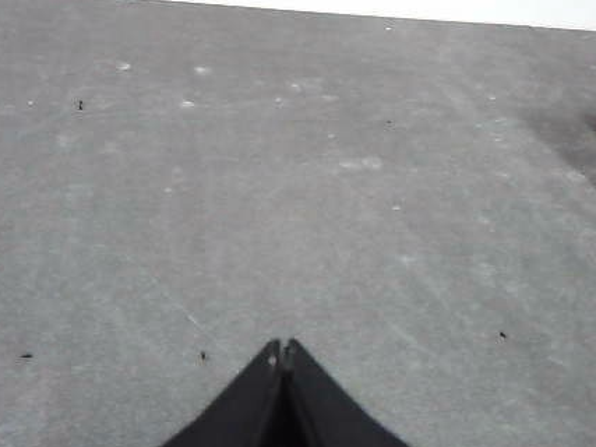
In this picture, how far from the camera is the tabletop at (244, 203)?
14.9 in

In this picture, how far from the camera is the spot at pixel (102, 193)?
14.4 in

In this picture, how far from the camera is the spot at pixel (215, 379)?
10.4 in

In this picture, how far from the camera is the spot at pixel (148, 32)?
23.5 in

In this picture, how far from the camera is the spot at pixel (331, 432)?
3.6 in

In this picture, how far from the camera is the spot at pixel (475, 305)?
12.9 in

